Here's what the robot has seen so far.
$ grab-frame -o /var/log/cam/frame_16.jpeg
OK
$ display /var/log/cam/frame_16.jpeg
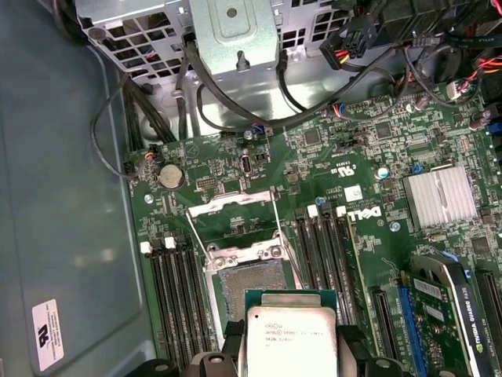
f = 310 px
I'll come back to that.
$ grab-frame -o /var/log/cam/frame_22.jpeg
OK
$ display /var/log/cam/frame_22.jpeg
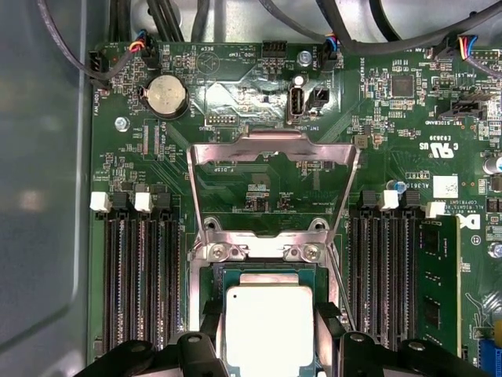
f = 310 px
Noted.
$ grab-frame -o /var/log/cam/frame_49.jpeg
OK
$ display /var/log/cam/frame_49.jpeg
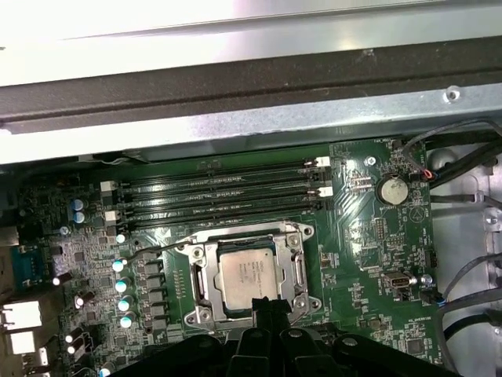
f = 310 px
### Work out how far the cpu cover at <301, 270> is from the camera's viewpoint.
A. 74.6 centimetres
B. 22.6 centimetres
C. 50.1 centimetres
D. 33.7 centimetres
B

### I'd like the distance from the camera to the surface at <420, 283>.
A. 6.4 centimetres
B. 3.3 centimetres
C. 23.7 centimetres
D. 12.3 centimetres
C

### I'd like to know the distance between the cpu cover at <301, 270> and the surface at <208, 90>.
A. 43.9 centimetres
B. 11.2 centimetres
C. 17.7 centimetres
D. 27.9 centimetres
C

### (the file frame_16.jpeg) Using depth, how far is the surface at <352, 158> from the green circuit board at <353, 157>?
0.2 centimetres

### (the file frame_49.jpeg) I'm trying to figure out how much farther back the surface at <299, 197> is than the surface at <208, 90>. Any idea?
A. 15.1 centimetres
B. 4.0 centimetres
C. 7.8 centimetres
A

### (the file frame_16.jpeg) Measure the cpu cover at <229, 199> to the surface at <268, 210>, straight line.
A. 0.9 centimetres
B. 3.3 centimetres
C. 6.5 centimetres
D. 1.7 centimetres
B

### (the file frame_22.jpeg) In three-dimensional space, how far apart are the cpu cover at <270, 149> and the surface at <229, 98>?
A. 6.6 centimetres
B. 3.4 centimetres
B

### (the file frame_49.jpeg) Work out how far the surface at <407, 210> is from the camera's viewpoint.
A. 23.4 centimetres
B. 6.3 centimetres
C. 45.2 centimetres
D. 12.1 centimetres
A

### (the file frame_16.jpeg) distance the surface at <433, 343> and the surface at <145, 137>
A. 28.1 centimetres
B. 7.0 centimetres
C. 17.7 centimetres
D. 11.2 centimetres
A

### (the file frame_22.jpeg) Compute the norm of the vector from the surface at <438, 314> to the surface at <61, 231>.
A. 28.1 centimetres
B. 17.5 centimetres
B

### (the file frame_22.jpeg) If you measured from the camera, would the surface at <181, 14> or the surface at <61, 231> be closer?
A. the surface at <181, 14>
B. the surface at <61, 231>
B

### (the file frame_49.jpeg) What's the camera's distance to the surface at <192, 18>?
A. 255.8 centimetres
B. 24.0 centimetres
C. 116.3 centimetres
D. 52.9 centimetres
B

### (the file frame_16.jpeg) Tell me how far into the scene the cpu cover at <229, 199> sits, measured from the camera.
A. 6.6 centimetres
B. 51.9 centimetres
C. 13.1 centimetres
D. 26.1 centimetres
D

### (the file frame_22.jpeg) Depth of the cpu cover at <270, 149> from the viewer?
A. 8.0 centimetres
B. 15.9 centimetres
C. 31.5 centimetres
B

